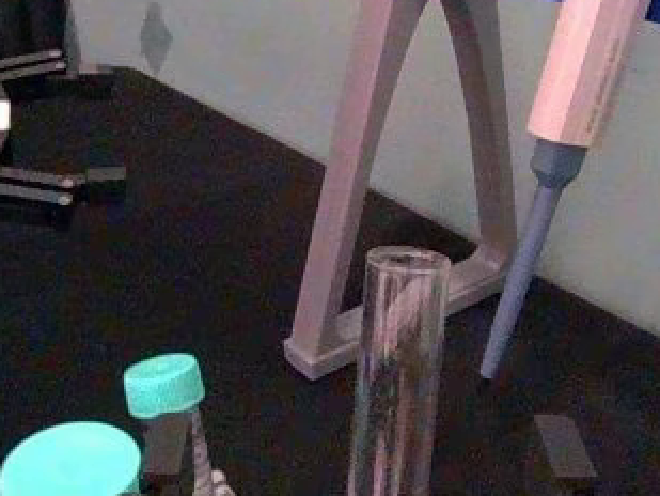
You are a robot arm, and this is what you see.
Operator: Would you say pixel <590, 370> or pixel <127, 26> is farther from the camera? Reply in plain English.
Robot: Looking at pixel <590, 370> and pixel <127, 26>, the one further back is pixel <127, 26>.
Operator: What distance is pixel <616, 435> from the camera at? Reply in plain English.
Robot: From the look of it, pixel <616, 435> is 406 mm from the camera.
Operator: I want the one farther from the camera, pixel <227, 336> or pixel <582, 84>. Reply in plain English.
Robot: Of pixel <227, 336> and pixel <582, 84>, the more distant from the viewpoint is pixel <227, 336>.
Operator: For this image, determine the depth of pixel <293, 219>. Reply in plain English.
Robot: The camera sees pixel <293, 219> at a depth of 594 mm.
